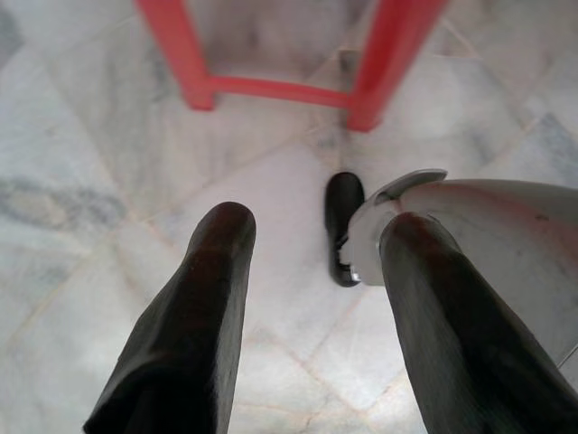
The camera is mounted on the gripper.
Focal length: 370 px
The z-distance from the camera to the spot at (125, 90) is 63.8 centimetres.
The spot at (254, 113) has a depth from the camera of 64.1 centimetres.
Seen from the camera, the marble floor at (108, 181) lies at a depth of 64.7 centimetres.
